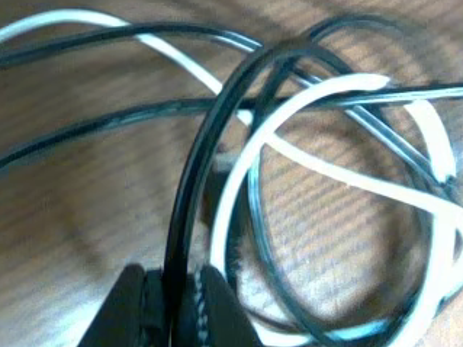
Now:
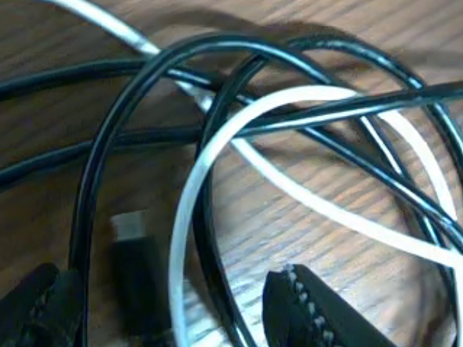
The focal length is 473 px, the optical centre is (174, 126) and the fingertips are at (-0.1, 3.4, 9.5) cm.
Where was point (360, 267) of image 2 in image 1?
[350, 212]
